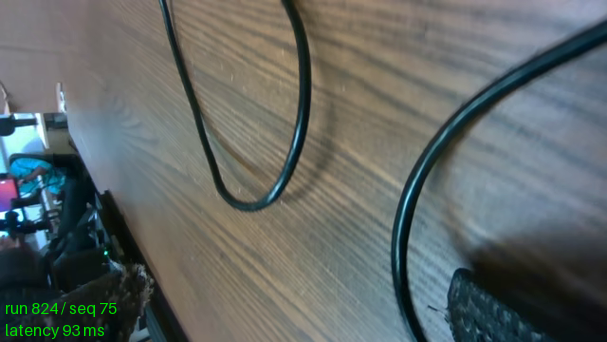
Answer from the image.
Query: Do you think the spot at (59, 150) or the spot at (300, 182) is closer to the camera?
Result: The spot at (300, 182) is closer.
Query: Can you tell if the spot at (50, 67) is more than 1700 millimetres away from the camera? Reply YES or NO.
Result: NO
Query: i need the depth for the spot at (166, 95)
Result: Its depth is about 263 millimetres.
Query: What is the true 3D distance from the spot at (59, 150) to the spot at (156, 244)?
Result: My estimate is 3933 millimetres.
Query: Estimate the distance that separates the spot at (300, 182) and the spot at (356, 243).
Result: The distance is about 40 millimetres.
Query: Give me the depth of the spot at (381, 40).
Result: Estimated at 110 millimetres.
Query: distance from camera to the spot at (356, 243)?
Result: Somewhere near 134 millimetres.
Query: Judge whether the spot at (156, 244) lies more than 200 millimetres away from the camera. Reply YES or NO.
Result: YES
